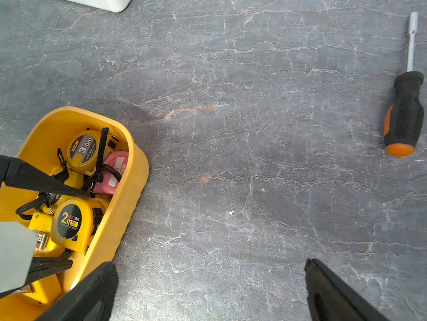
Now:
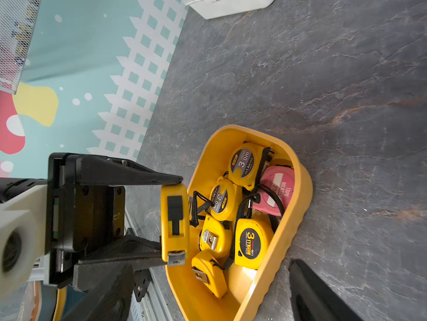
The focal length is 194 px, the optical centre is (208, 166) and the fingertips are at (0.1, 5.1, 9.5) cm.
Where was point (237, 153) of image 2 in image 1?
[78, 139]
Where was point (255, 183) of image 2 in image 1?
[97, 168]
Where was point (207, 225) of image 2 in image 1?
[34, 224]
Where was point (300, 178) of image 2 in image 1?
[133, 150]
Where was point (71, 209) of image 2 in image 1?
out of view
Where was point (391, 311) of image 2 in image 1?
[195, 245]
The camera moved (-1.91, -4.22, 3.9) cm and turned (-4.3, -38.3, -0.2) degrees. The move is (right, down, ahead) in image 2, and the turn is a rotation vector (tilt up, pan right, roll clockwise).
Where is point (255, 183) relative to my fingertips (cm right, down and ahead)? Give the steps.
Same point in image 1: (97, 168)
Lens distortion: small
Without the rotation = (97, 168) rotated by (4.3, 38.3, 0.2) degrees = (237, 153)
Disparity in y = 153 - 183 = -30 px
Pixels from centre = 153 - 166 = -13 px
Depth = (focal length · move down - pixels from centre · move ahead) / disparity = (194 · (-4.22) - (-13) · 3.9) / (-30) = (-818.68 - (-50.7)) / (-30) = -767.98 / (-30) = 25.6 cm
Right of the camera = (x - centre x) · depth / focal length = (255 - 208) · 25.6 / 194 = 6.2 cm
Down from the camera = (y - centre y) · depth / focal length = (183 - 166) · 25.6 / 194 = 2.2 cm
From the fingertips = (right, down, depth) - fingertips = (6.2, 2.2, 25.6) - (0.1, 5.1, 9.5) = (6.1, -2.9, 16.1) cm
Between the fingers? no
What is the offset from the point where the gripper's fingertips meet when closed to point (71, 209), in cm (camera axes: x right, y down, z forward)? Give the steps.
Same point in image 1: out of view, so can't triangulate
Depth ≈ 15.0 cm
Right of the camera ≈ -10.7 cm
Down from the camera ≈ 3.1 cm
From the fingertips = (right, down, depth) - fingertips = (-10.7, 3.1, 15.0) - (0.1, 5.1, 9.5) = (-10.8, -2.0, 5.5) cm
Between the fingers? no
